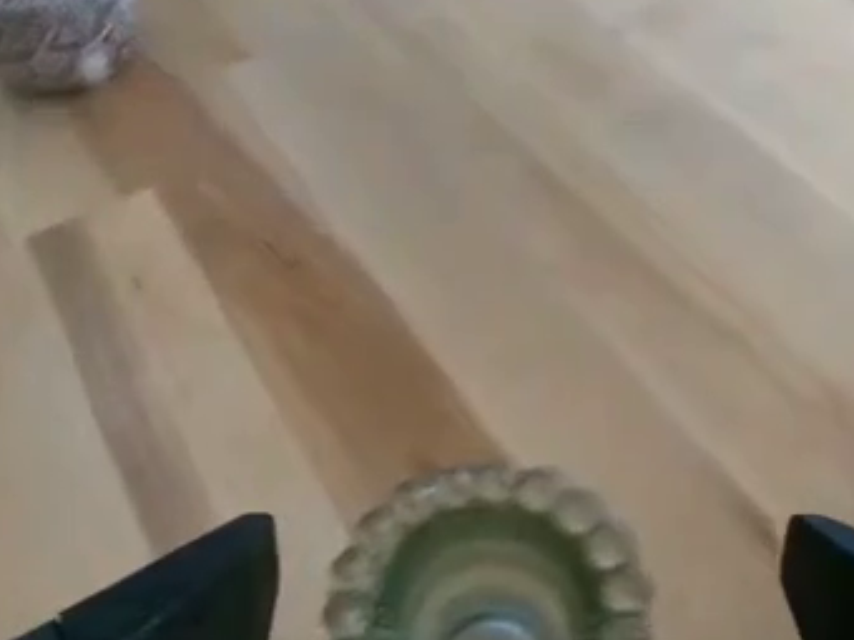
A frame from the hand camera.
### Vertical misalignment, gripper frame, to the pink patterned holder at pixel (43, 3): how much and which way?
Should be 3.5 inches up.

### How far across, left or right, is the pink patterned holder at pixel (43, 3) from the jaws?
From here, 6.2 inches left.

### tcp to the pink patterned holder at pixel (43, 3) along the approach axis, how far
The pink patterned holder at pixel (43, 3) is 8.4 inches ahead.

